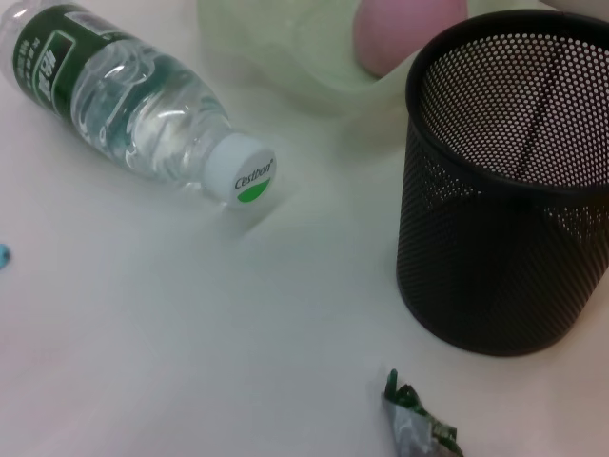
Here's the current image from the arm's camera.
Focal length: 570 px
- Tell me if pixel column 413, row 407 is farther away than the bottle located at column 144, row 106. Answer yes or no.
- No
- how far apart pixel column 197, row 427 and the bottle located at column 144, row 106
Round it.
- 14 cm
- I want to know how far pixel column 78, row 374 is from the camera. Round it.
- 24 cm
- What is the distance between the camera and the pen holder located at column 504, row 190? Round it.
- 16 cm
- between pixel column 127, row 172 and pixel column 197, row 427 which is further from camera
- Pixel column 127, row 172
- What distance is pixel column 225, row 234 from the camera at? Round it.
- 28 cm
